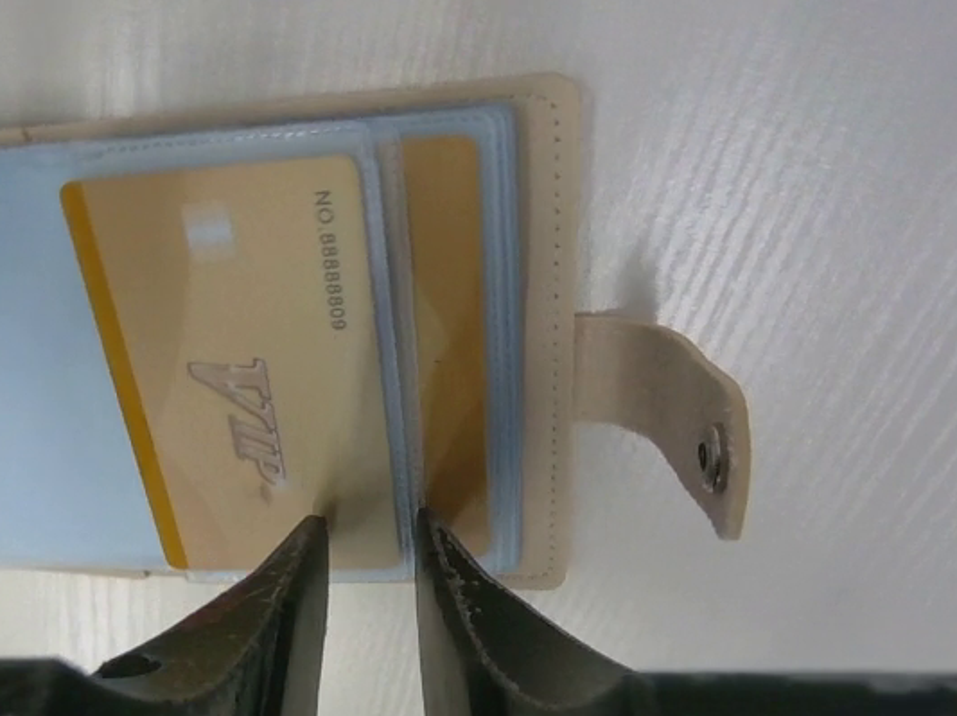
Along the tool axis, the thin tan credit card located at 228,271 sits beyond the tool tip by 2.4 centimetres.
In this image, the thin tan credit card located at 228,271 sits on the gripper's left.
